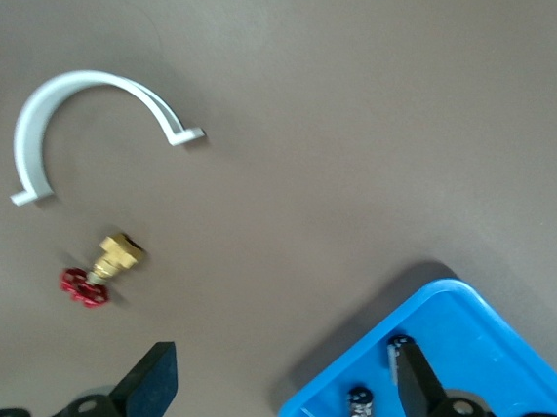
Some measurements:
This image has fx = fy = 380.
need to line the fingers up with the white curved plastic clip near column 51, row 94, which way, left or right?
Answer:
Left.
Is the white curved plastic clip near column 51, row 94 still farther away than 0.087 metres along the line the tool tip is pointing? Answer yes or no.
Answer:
Yes.
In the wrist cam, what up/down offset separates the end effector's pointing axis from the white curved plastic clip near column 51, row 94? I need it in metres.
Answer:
0.164 metres up.
